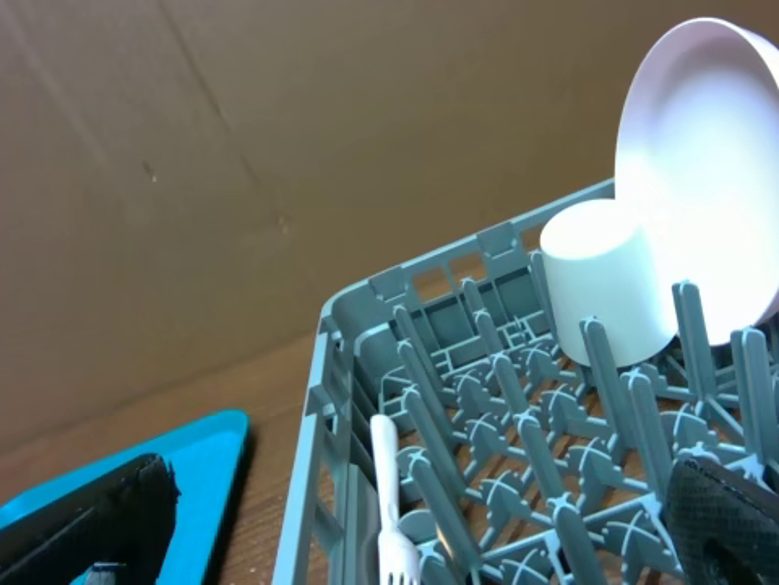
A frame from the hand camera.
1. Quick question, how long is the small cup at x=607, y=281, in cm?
~10.1 cm.
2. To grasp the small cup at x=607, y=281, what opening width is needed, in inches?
~2.6 in.
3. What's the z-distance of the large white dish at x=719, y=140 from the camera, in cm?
~30.1 cm.
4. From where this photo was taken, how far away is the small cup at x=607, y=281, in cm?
~29.4 cm.
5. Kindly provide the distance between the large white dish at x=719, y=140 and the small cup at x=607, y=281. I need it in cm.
~10.6 cm.
